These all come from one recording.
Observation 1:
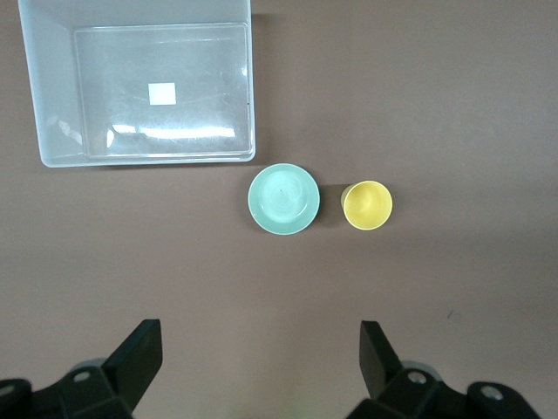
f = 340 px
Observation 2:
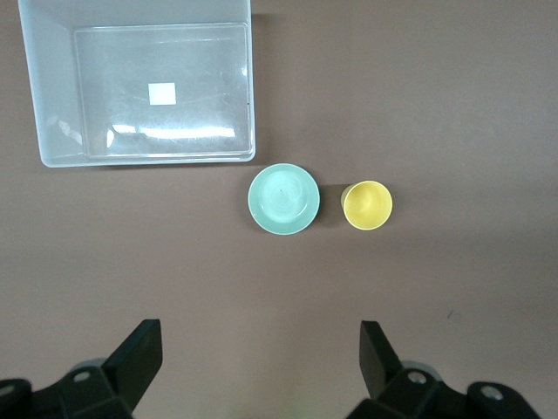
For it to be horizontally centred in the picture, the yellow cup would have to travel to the left.
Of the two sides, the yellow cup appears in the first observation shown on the right.
